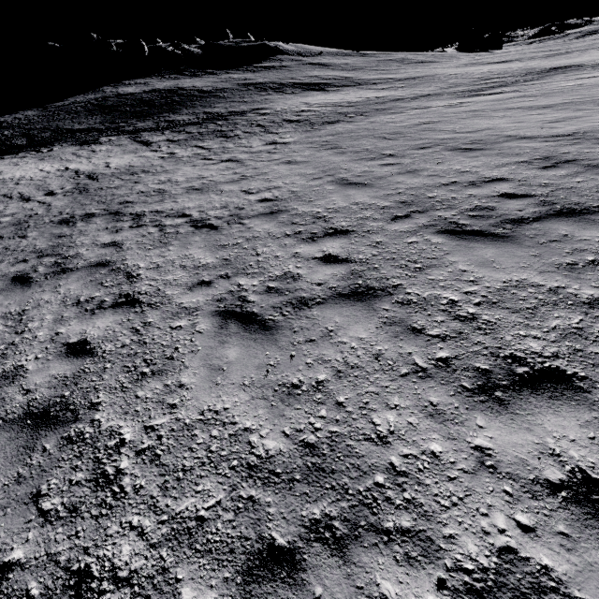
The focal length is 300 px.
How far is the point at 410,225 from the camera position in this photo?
580 centimetres

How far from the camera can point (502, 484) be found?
2215mm

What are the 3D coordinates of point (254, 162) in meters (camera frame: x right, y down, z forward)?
(-1.94, -5.85, 12.77)

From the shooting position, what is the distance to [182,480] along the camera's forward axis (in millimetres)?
2611

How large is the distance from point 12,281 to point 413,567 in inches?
348

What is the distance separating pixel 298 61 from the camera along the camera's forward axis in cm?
5669

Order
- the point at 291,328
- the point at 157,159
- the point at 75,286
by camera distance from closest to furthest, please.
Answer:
the point at 291,328 → the point at 75,286 → the point at 157,159

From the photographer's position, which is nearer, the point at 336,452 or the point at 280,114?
the point at 336,452

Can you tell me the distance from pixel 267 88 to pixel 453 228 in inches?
1513

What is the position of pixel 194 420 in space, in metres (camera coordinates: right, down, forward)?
(-1.08, 1.24, 3.08)

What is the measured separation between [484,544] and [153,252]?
7.06m

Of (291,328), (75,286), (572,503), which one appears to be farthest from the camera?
(75,286)

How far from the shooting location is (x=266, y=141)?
53.7 feet

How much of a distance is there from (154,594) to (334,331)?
276 cm

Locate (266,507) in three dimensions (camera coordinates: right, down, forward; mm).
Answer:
(-260, 1628, 2342)

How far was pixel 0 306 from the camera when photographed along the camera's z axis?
5797 mm

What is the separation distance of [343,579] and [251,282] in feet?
12.8

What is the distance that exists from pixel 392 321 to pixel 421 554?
2.30m

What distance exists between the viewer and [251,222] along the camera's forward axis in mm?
7242

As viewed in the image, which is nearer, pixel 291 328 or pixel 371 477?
pixel 371 477

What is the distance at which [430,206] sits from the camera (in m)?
6.34

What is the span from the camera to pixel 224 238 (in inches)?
265
